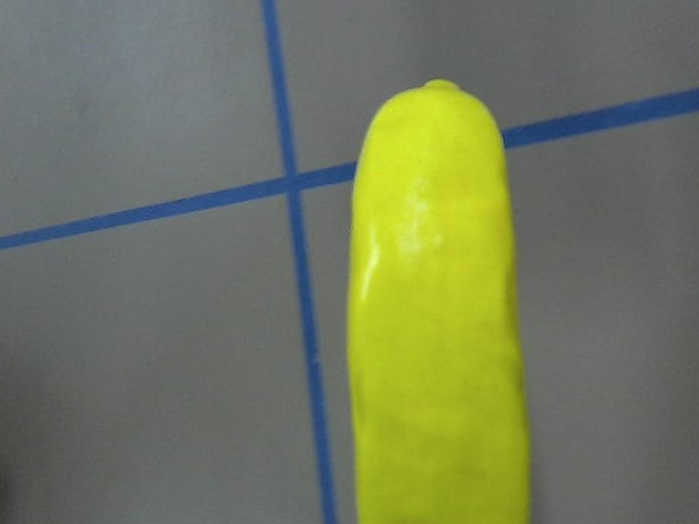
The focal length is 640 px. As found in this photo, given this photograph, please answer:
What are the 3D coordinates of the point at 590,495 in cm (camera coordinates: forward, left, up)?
(28.9, -11.0, -10.7)

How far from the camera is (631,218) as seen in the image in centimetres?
27.9

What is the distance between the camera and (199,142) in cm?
40.5

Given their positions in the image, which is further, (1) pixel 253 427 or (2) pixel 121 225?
(2) pixel 121 225

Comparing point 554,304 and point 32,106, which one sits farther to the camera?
point 32,106

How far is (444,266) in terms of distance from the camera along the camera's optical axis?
4.27 inches

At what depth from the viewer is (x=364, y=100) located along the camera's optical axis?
0.346 metres

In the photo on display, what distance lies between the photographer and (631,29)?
0.911 ft

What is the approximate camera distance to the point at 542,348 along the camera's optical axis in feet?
0.981

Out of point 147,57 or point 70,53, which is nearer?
point 147,57

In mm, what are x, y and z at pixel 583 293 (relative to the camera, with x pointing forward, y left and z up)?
(289, -108, -14)

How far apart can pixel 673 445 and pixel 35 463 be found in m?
0.436

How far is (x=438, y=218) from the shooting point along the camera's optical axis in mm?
110

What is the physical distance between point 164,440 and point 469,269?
0.361 meters

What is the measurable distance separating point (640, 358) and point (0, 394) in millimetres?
463

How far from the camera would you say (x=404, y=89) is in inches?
13.15

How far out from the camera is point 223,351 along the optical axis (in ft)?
1.301

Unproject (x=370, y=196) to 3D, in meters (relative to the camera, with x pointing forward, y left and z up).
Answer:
(0.118, -0.004, 0.012)

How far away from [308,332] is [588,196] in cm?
16.9

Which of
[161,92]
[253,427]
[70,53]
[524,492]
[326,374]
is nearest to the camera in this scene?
[524,492]

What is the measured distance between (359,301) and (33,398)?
0.450m

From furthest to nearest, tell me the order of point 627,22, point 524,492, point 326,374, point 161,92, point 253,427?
point 161,92
point 253,427
point 326,374
point 627,22
point 524,492

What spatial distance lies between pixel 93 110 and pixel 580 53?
32.9 cm
